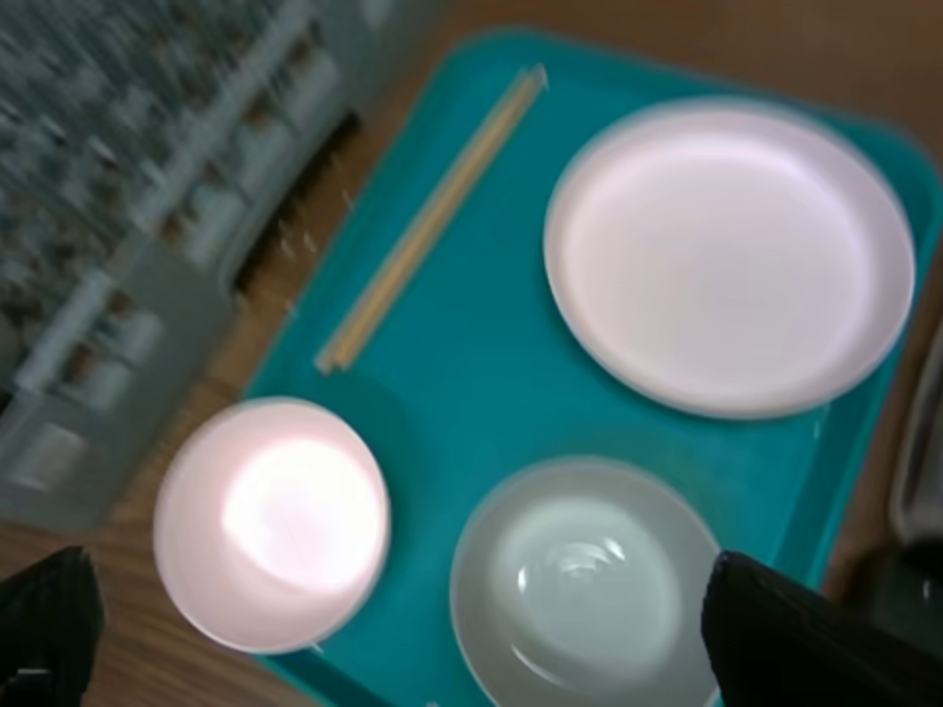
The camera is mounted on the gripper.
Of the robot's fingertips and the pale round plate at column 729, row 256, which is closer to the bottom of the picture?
the robot's fingertips
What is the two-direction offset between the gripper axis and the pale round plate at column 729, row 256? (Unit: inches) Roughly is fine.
right 7 in / down 1 in
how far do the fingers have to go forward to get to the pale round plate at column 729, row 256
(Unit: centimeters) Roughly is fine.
28 cm
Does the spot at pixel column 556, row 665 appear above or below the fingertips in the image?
below
